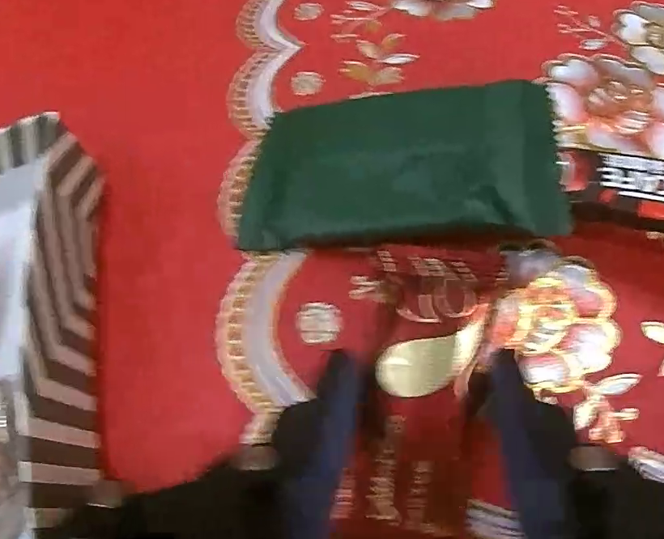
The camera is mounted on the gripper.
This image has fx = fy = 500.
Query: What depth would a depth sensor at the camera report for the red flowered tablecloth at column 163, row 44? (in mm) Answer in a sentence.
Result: The depth of the red flowered tablecloth at column 163, row 44 is 197 mm.
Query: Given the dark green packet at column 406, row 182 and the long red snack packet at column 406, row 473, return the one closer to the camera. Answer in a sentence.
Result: Of the long red snack packet at column 406, row 473 and the dark green packet at column 406, row 182, the one nearer the lens is the long red snack packet.
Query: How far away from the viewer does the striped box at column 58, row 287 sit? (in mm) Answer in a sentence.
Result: The striped box at column 58, row 287 sits 128 mm from the camera.
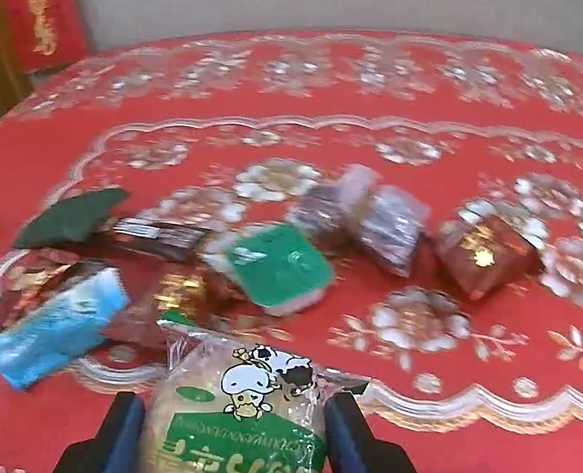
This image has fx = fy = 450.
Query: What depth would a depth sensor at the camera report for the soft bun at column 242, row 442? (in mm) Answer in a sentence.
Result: The depth of the soft bun at column 242, row 442 is 96 mm.
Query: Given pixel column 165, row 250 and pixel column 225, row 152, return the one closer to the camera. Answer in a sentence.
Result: Of pixel column 225, row 152 and pixel column 165, row 250, the one nearer the lens is pixel column 165, row 250.
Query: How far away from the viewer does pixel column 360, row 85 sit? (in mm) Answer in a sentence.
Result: Pixel column 360, row 85 sits 449 mm from the camera.
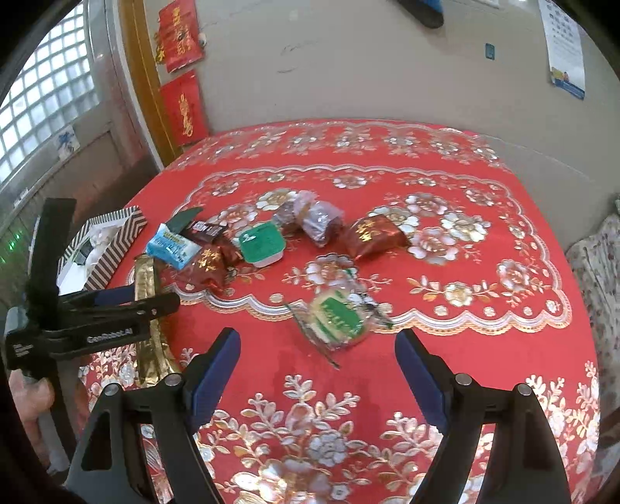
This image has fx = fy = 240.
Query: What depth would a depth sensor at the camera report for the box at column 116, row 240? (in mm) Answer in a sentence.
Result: The depth of the box at column 116, row 240 is 270 mm.
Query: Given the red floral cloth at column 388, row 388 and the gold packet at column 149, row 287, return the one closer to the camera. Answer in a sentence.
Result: Of the gold packet at column 149, row 287 and the red floral cloth at column 388, row 388, the one nearer the lens is the red floral cloth.
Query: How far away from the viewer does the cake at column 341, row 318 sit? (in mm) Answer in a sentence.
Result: The cake at column 341, row 318 sits 170 mm from the camera.
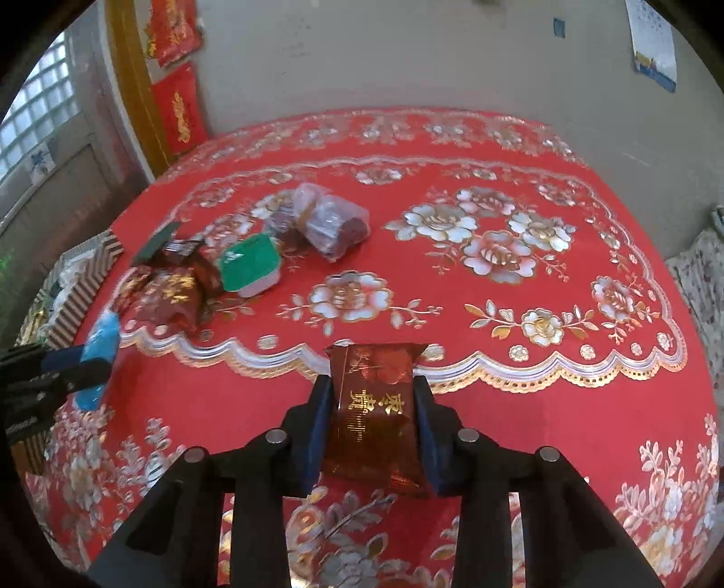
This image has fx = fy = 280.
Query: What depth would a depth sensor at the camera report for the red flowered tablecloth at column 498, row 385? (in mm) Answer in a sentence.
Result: The depth of the red flowered tablecloth at column 498, row 385 is 133 mm.
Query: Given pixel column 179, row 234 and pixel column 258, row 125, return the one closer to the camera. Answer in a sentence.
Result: Of pixel column 258, row 125 and pixel column 179, row 234, the one nearer the lens is pixel column 179, row 234.
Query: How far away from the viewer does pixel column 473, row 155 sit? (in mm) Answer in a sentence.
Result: Pixel column 473, row 155 sits 297 mm from the camera.
